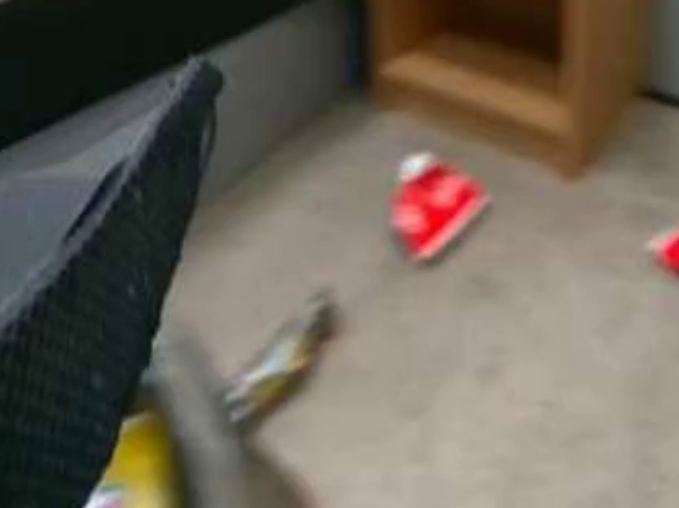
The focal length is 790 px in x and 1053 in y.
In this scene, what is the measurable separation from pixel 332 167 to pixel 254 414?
18.50 inches

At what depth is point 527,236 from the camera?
46.08 inches

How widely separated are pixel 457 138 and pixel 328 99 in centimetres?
27.6

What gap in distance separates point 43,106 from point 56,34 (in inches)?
2.75

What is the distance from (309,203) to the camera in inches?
51.02

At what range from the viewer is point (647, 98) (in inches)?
56.89

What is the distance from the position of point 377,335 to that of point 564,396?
253 mm

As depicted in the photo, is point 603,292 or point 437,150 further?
point 437,150

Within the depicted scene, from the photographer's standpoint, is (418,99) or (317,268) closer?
(317,268)

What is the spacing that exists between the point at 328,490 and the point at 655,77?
933 mm

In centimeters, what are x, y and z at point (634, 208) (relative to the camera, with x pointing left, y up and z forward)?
(-46.5, 5.0, 119.6)

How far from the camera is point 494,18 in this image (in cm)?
158.4

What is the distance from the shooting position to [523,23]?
1.562 metres

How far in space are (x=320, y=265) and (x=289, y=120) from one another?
13.19 inches

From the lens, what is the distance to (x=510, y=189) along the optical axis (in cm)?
126.8

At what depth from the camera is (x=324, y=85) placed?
1.507 meters

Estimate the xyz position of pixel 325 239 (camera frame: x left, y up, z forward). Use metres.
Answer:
(0.016, 0.018, 1.226)

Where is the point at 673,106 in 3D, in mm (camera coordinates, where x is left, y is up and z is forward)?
(-636, 207, 1417)

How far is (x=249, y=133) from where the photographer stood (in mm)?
1365

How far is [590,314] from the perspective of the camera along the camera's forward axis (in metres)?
1.037
